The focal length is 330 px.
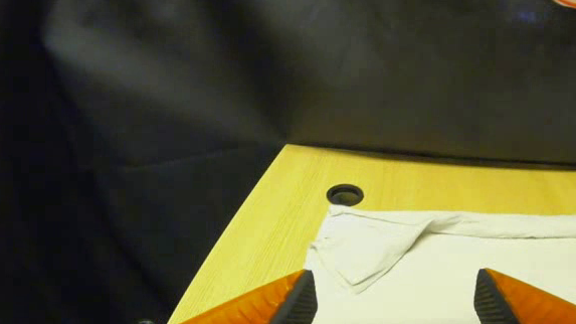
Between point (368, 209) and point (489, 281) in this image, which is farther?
point (368, 209)

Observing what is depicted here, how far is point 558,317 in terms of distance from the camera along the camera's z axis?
0.251 feet

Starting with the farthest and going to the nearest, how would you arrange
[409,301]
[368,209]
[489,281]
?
1. [368,209]
2. [409,301]
3. [489,281]

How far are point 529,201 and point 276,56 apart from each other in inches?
18.03

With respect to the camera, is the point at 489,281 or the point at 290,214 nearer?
the point at 489,281

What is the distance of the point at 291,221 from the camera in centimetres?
42.4

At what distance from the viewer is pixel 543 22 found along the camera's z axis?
287 millimetres

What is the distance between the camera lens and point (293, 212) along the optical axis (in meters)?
0.439

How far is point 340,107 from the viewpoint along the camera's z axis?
1.585 ft

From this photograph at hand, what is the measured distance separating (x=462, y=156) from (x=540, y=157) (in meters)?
0.145

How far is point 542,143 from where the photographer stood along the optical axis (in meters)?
0.405

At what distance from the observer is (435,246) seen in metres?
0.346

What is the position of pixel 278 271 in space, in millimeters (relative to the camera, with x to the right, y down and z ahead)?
(-18, 142, 358)

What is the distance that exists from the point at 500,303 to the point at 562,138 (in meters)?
0.472

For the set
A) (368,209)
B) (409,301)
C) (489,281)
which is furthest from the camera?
(368,209)

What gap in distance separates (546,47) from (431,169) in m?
0.286

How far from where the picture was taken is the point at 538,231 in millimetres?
314

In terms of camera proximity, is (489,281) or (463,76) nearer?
(489,281)

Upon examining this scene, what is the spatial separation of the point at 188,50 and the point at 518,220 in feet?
1.874

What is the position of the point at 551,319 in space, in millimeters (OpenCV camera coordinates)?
(90, 73, 77)

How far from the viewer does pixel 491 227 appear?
339 millimetres

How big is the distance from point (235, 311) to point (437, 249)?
0.300m

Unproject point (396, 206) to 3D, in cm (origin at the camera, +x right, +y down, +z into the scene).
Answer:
(14.5, 7.1, 41.8)
